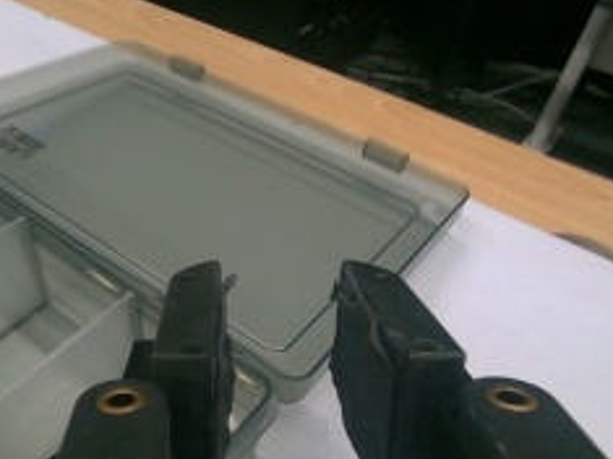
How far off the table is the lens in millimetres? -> approximately 162 millimetres
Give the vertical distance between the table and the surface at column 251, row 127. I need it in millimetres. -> approximately 0 millimetres
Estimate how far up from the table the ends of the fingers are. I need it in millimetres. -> approximately 77 millimetres
